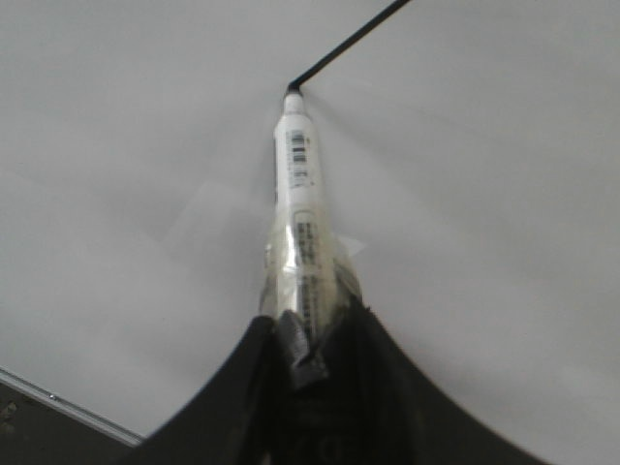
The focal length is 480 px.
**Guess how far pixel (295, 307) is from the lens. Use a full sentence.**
In this image, the depth of pixel (295, 307) is roughly 0.110 metres.

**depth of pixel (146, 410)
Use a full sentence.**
The distance from the camera to pixel (146, 410) comes out to 0.326 metres.

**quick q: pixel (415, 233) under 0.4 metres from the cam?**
Yep

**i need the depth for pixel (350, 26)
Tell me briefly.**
The photo places pixel (350, 26) at a depth of 0.160 metres.

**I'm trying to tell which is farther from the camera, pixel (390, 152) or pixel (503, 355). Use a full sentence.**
Of pixel (390, 152) and pixel (503, 355), the more remote from the camera is pixel (503, 355).

